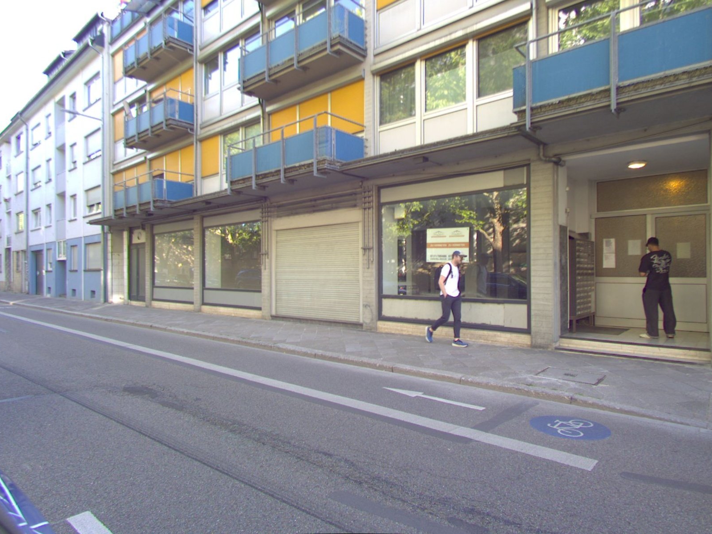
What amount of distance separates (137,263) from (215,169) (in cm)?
697

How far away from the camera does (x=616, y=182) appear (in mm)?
9336

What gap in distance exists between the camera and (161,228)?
18.0 meters

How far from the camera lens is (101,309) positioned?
19.3 metres

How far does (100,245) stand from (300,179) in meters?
15.4

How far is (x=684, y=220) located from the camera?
28.0 ft

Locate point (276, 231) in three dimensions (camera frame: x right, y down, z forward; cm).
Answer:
(-234, -103, 1299)

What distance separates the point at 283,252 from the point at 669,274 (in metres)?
9.07

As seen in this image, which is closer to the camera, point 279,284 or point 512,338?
point 512,338

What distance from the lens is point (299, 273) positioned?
12352mm

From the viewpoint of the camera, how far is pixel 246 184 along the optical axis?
37.4 ft

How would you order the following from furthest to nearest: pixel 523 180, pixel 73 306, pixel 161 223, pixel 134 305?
pixel 73 306
pixel 134 305
pixel 161 223
pixel 523 180

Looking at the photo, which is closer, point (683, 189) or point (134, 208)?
point (683, 189)

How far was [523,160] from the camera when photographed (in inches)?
322

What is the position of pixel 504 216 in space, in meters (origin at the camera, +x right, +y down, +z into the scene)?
(5.24, -1.71, 15.67)

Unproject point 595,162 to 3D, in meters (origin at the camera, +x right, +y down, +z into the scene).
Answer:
(4.39, -1.86, 8.16)

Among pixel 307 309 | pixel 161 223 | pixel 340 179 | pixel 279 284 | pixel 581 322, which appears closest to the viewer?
pixel 581 322

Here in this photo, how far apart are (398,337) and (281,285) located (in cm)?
457

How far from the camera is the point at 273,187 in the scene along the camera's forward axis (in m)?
11.5

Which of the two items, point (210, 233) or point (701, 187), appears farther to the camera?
point (210, 233)

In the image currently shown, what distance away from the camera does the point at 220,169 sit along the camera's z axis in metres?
15.0

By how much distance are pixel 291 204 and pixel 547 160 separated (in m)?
6.98

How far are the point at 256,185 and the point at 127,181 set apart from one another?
466 inches
